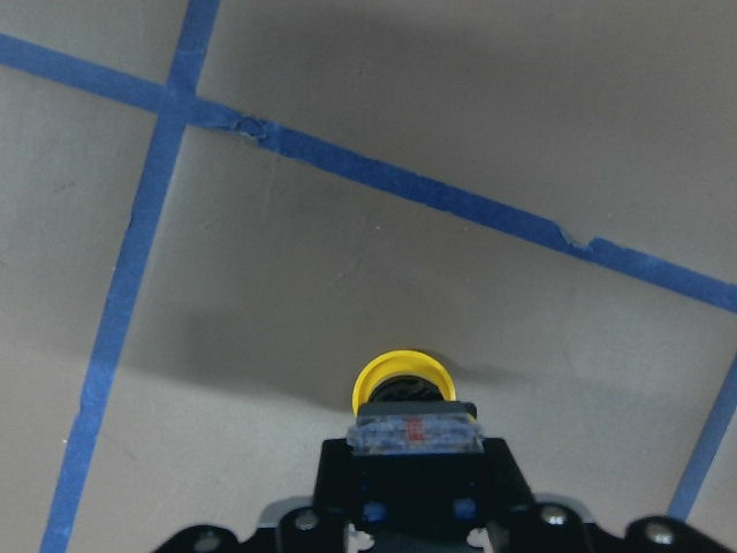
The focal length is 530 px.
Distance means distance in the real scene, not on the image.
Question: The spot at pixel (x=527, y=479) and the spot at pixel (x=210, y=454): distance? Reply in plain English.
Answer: The 3D distance between the spot at pixel (x=527, y=479) and the spot at pixel (x=210, y=454) comes to 12.7cm.

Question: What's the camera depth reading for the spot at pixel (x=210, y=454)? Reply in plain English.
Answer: Judging by eye, the spot at pixel (x=210, y=454) is 20.7cm from the camera.

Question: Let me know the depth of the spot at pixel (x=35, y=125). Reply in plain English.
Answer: The spot at pixel (x=35, y=125) has a depth from the camera of 18.6cm.

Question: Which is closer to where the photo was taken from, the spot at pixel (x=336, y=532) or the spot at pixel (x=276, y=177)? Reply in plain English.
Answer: Of the two, the spot at pixel (x=336, y=532) and the spot at pixel (x=276, y=177), the one nearest the camera is the spot at pixel (x=336, y=532).

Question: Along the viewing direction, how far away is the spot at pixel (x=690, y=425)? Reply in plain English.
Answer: Measured from the camera, the spot at pixel (x=690, y=425) is 21.6cm away.

